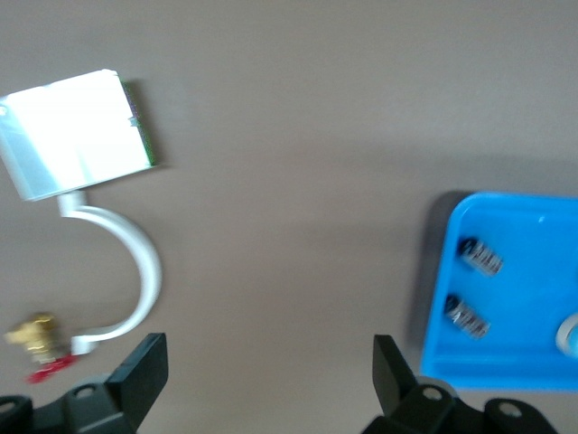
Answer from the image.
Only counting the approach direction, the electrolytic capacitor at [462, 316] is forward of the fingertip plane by 10.6 in.
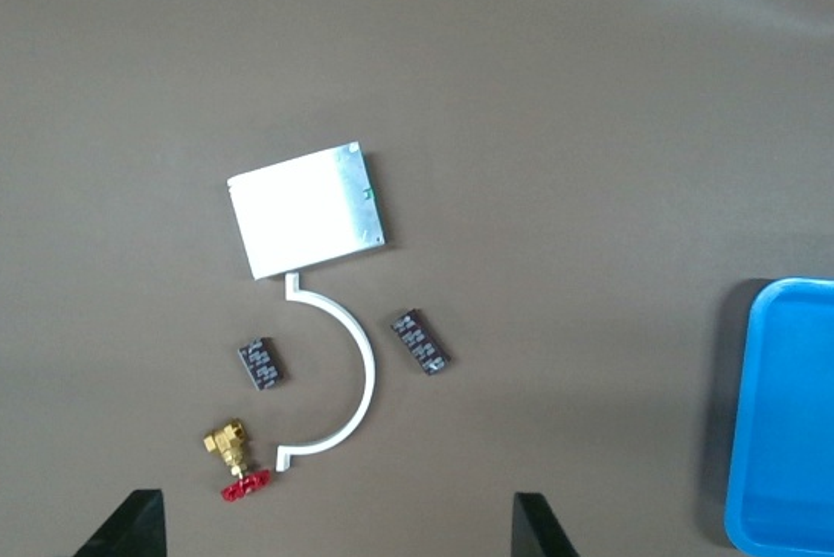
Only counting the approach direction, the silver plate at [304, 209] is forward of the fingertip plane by 15.9 in.
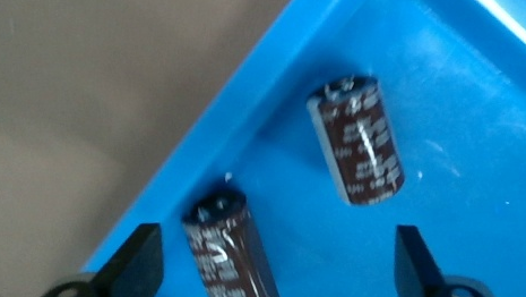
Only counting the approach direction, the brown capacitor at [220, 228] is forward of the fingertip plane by 0.7 in.
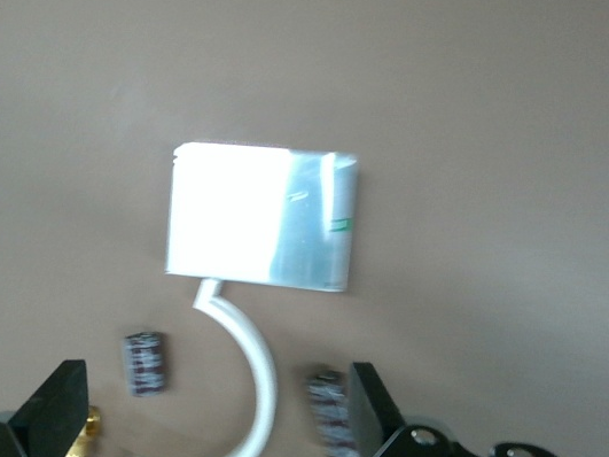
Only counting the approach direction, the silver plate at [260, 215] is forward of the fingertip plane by 6.8 in.
